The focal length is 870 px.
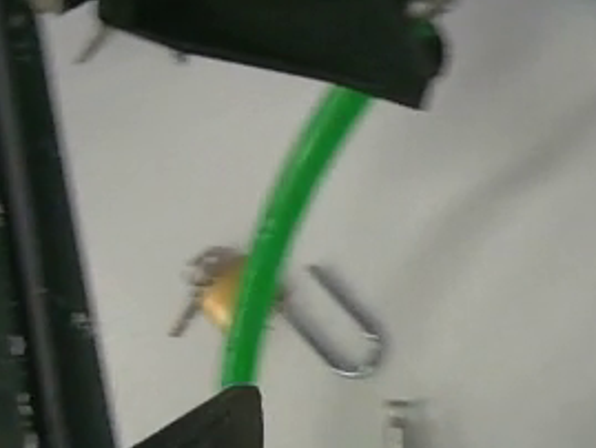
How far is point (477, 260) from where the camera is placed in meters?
0.338

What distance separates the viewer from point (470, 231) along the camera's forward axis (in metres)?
0.343

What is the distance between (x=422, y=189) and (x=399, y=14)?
0.143 m

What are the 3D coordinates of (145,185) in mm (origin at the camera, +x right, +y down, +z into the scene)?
(-71, -18, 439)

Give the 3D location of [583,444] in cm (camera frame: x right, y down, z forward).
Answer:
(10.1, 7.8, 29.3)

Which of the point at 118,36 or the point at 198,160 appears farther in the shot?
the point at 118,36

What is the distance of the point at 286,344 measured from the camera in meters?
0.369

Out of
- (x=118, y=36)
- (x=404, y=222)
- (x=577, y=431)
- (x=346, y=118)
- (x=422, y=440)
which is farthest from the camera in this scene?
(x=118, y=36)

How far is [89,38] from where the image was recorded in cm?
49.3

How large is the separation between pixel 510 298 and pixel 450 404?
4.7 centimetres

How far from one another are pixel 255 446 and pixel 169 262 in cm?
27.5

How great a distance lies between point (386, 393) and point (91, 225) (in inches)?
7.23

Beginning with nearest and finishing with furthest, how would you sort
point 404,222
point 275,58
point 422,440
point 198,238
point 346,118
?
1. point 275,58
2. point 346,118
3. point 422,440
4. point 404,222
5. point 198,238

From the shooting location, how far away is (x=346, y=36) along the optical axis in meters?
0.231

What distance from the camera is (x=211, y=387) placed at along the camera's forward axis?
0.382 metres

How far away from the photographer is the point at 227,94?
17.04 inches

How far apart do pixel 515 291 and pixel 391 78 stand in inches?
4.94

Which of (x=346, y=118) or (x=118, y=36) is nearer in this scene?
(x=346, y=118)

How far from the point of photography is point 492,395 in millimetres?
316

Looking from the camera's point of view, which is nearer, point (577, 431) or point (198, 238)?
point (577, 431)

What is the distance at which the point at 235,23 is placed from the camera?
0.774 feet

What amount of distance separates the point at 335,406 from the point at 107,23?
0.587 feet

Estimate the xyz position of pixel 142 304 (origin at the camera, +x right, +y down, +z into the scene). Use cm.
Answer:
(-6.9, 3.8, 41.6)
